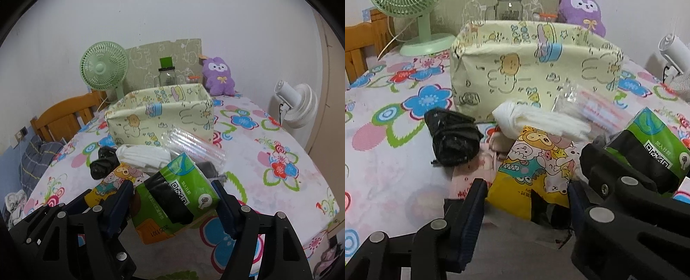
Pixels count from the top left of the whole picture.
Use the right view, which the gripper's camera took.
How do the fabric box @ x=533, y=66 and the yellow cartoon pack @ x=533, y=164 compare, which is closer to the camera?
yellow cartoon pack

Which object lies further away from the lens, the point at x=645, y=12 or the point at x=424, y=233?
point at x=645, y=12

How far off is the point at x=611, y=112 from whoever took this picture (m)? Number only.
0.208

what depth is the point at x=357, y=140 at
(Unit: m) Number only.
0.224

Tell me if the point at x=426, y=159 is farther away than the point at x=501, y=16. Reply YES or NO.
NO.

Is the point at x=425, y=160 more than 0.1 m from where the picture was taken? Reply YES or NO.
YES.

Straight-line distance, the yellow cartoon pack @ x=533, y=164 to the fabric box @ x=533, y=66 (m)? Number only.
0.126

